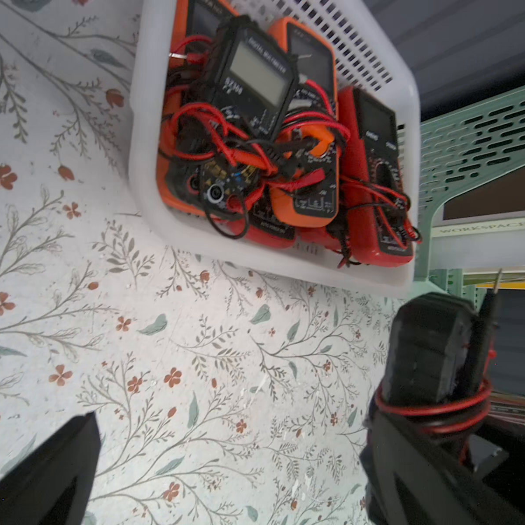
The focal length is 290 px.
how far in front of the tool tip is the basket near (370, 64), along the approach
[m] About 0.340 m.
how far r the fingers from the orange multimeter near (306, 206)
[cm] About 21.1 cm.
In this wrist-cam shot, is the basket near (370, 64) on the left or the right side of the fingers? Right.
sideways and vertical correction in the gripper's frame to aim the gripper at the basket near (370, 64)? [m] 0.162 m right, 0.126 m up.
